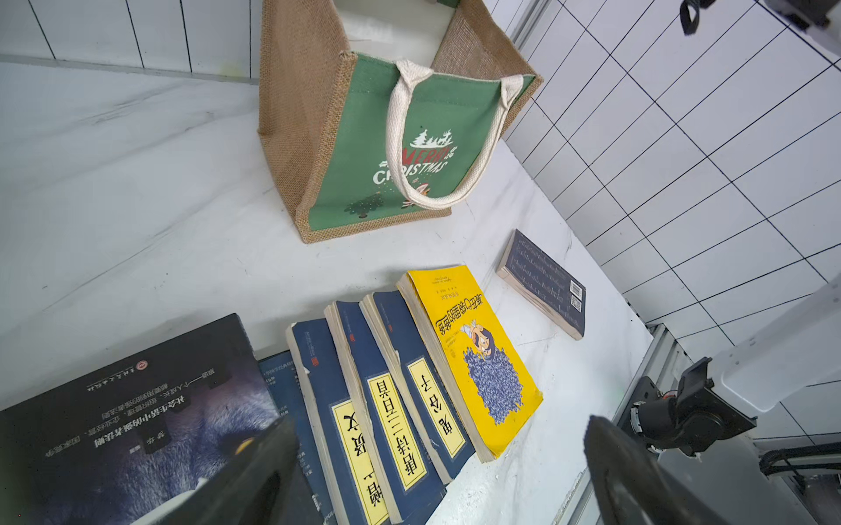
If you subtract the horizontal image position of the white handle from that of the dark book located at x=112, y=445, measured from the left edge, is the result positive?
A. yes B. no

B

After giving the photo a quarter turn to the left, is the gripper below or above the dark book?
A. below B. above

B

